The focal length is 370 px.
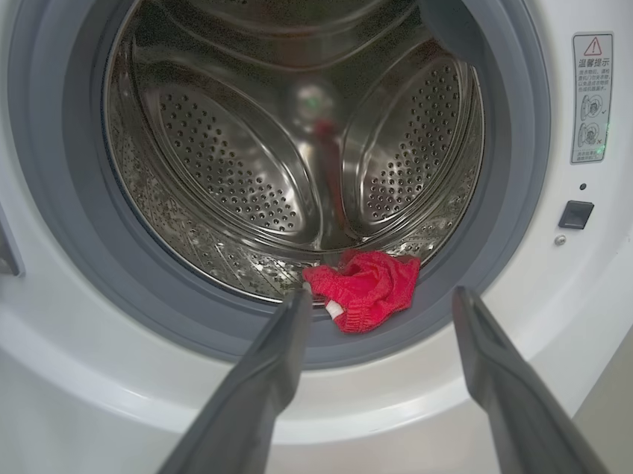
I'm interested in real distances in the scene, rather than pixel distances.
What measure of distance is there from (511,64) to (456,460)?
38.0 centimetres

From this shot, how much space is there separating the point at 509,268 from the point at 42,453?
42.6 centimetres

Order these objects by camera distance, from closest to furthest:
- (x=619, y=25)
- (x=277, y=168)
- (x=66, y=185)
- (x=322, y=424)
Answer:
1. (x=619, y=25)
2. (x=66, y=185)
3. (x=322, y=424)
4. (x=277, y=168)

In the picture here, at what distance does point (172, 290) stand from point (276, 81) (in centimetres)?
32.6

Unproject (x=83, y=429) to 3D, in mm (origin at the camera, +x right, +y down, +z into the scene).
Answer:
(-190, 159, 323)

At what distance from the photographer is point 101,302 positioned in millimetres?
281

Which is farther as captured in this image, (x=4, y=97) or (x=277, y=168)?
(x=277, y=168)

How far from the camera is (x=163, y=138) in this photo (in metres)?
0.537

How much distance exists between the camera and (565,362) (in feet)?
0.950

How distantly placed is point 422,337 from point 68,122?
28.3 cm

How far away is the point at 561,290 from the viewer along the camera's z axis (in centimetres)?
26.9

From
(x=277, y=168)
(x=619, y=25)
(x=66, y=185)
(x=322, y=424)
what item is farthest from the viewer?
(x=277, y=168)

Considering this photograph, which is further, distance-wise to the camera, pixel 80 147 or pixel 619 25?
pixel 80 147

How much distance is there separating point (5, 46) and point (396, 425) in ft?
1.241

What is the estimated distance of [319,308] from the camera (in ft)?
1.133

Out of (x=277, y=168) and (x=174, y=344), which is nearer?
(x=174, y=344)

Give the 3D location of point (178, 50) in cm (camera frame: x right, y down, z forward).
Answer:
(-17.0, -23.4, 48.3)

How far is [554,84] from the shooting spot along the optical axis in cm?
19.7

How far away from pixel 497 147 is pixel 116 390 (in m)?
0.347

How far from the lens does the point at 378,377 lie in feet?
1.055

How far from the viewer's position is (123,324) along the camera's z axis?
291mm

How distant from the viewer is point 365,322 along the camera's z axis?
0.310 m

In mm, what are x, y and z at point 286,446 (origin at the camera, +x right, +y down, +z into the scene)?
(-27, 191, 337)
